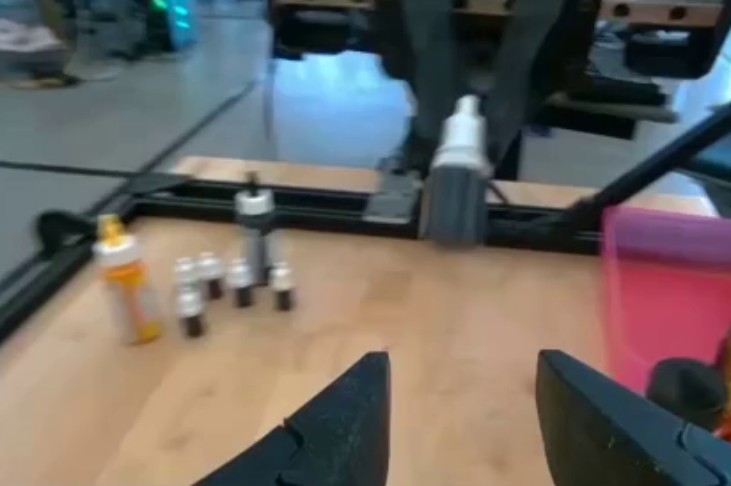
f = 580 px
**Within the frame, could more equal-width items be lined up side by side to the left of the small bottle located at (137, 314) than to its right?**
No

**Measuring each object's horizontal distance from the right edge of the image, which is farther, the small bottle located at (137, 314) or the white cap located at (282, 274)?**
The small bottle

